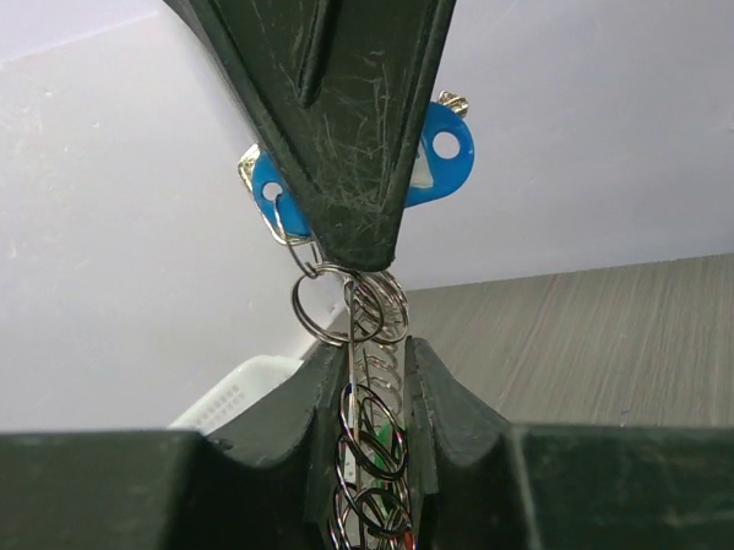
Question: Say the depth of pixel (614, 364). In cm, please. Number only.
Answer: 54.3

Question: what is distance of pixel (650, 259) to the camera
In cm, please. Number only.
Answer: 68.5

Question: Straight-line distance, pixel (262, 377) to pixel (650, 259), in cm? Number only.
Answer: 53.8

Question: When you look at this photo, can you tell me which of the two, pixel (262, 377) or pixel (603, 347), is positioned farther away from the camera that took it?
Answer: pixel (262, 377)

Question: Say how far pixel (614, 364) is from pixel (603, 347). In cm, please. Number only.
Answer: 3.2

